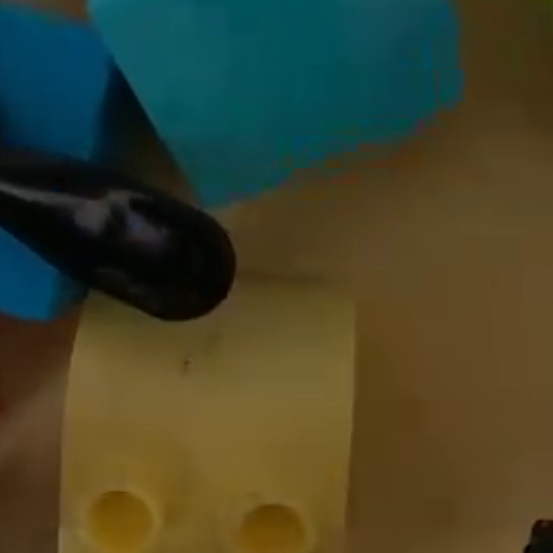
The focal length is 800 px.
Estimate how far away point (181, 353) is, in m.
0.089
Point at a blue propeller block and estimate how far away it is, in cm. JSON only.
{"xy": [37, 70], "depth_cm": 8.3}
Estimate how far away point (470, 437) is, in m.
0.107
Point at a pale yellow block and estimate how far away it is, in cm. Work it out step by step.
Location: (207, 429)
Opposite edges: (63, 479), (345, 498)
Size in the image = sqrt((345 - 63)^2 + (498 - 479)^2) = 283 px
Physical size: about 3.1 cm
Depth = focal length * physical size / size in the image = 800 * 3.1 / 283 = 8.8 cm
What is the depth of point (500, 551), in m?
0.109
